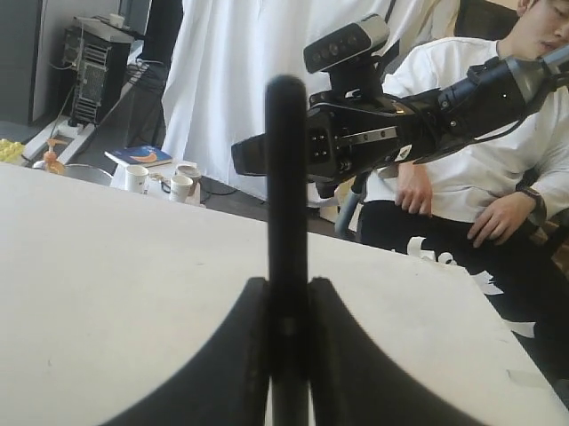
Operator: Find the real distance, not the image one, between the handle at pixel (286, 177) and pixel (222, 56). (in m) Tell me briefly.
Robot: ~2.00m
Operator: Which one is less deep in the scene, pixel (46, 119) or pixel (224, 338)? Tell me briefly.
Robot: Pixel (224, 338) sits closer.
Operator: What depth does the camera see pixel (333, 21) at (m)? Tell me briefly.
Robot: Maybe 1.93m.
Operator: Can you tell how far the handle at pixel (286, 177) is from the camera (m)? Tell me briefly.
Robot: 0.10m, roughly.
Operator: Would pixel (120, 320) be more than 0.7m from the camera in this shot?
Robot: no
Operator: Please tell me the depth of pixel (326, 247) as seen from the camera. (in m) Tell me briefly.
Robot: Its depth is about 0.60m.
